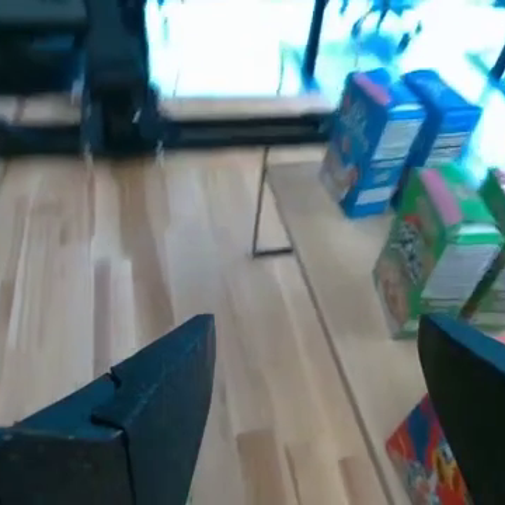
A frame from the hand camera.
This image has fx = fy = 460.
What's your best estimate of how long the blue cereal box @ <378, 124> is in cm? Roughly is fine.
13
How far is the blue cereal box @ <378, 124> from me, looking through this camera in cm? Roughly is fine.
39
